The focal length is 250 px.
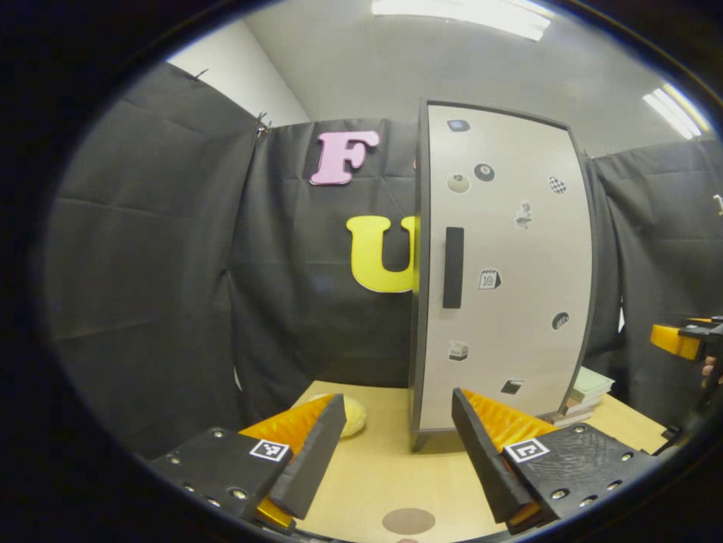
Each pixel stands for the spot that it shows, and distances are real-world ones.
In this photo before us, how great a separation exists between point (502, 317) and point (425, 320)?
15.2 centimetres

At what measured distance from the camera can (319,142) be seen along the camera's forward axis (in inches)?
43.97

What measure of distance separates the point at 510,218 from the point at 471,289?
17.7 cm

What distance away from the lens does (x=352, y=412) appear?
0.63 m

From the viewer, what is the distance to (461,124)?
40.2cm

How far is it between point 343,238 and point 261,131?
3.206ft

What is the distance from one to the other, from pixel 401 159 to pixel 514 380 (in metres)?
1.14

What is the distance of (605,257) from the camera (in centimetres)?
60.2

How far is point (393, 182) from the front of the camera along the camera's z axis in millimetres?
1062

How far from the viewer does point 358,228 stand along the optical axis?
3.396 feet

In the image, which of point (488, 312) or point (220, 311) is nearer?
point (488, 312)

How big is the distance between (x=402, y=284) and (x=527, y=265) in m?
0.63

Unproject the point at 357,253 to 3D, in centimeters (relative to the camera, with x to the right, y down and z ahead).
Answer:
(-1.9, -8.9, 102.4)

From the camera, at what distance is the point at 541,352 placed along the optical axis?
1.222 feet

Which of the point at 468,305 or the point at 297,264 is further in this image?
the point at 297,264

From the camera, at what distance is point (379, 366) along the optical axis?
1.00m

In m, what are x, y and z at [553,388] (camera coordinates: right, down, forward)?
(0.433, 0.318, 0.364)

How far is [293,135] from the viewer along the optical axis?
1.14m

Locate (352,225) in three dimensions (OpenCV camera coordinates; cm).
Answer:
(-4.5, -22.5, 103.5)

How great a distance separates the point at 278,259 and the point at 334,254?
0.27 metres

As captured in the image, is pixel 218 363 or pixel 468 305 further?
pixel 218 363
